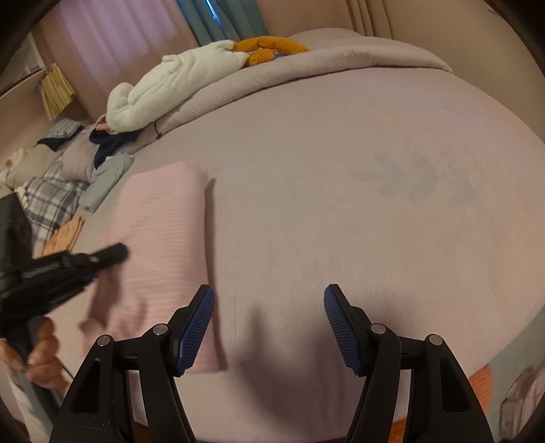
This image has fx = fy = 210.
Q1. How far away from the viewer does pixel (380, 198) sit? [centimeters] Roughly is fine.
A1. 20 centimeters

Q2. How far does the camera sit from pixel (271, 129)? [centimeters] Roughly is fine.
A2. 36 centimeters

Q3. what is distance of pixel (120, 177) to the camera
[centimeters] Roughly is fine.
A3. 53 centimeters

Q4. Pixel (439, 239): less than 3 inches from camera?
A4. no

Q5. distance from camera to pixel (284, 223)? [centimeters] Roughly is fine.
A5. 22 centimeters

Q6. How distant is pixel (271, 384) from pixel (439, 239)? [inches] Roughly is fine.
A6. 8 inches

